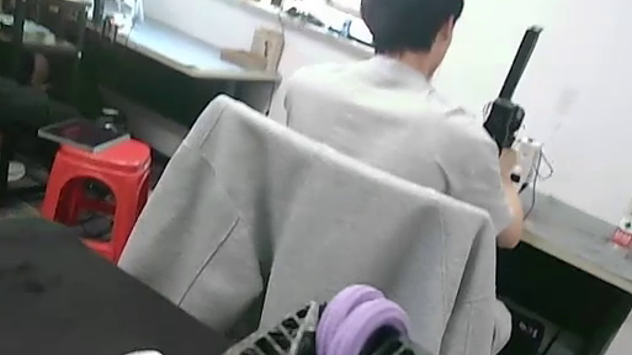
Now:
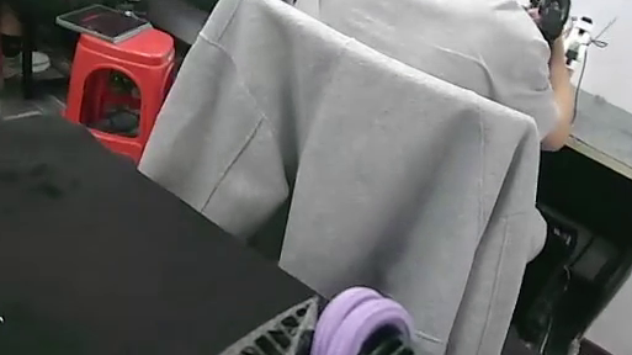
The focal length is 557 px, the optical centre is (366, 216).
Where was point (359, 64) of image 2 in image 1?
[329, 167]
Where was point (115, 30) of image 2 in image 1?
[94, 140]
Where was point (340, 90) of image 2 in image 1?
[312, 190]
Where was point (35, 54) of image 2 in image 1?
[11, 164]
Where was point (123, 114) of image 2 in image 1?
[97, 219]
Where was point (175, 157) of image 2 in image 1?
[154, 255]
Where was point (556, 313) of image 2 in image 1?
out of view
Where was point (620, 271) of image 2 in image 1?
out of view
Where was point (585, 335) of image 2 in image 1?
out of view
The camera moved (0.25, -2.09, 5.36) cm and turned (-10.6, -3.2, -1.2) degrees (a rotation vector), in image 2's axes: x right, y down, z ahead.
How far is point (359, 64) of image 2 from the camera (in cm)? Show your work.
Match in image 1: (329, 167)
Lens distortion: small
Without the rotation = (329, 167) rotated by (10.6, 3.2, 1.2) degrees = (362, 60)
Shift in y = 60 - 64 = -4 px, too small to triangulate
Depth by eye: about 73.5 cm
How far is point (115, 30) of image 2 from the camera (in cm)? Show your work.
Match in image 1: (94, 140)
Lens distortion: small
Without the rotation = (94, 140) rotated by (10.6, 3.2, 1.2) degrees = (123, 29)
Shift in x = 123 - 115 = 8 px, too small to triangulate
Depth by eye: about 173.1 cm
